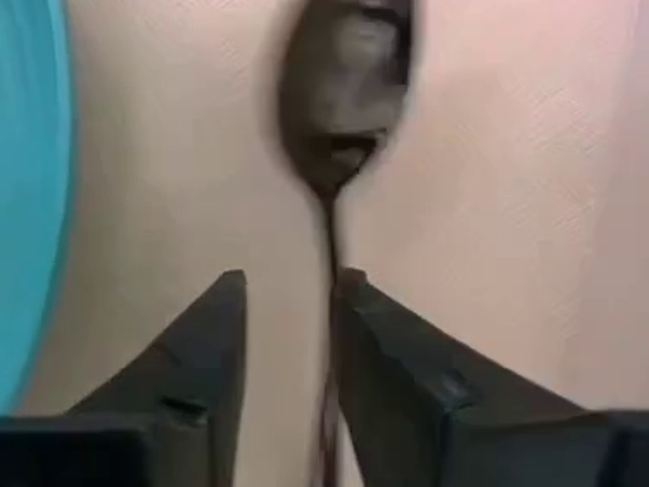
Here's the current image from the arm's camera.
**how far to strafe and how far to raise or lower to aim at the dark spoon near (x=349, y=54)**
right by 1.2 cm, up by 4.4 cm

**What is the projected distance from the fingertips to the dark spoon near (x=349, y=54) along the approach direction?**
3.0 cm

